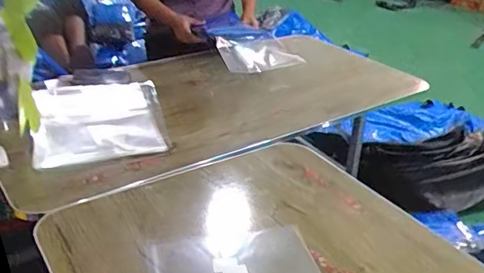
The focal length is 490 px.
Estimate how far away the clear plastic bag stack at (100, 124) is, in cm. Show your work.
Edges: (30, 134), (162, 114)
Actual size ≈ 30.6 cm
Size in pixels = sqrt((162 - 30)^2 + (134 - 114)^2) = 134 px
Depth = focal length * actual size / size in pixels = 490 * 30.6 / 134 = 111.9 cm
